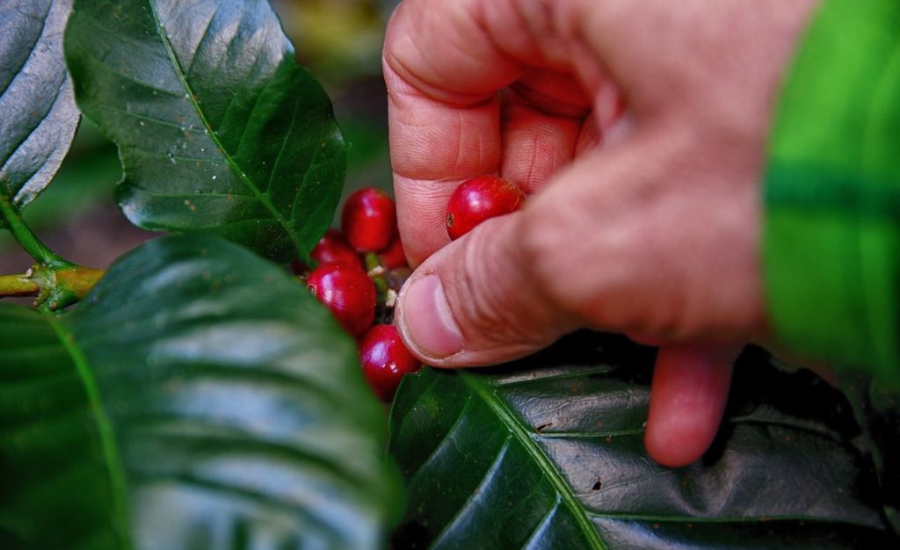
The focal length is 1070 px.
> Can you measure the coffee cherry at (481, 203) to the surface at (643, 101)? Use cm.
4.7 centimetres
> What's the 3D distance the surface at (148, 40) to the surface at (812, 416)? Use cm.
13.7 centimetres
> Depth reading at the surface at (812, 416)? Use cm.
19.5 centimetres
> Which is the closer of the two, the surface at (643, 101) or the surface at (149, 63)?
The surface at (643, 101)
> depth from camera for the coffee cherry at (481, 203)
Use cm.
20.2 centimetres
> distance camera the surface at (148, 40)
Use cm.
19.0 centimetres
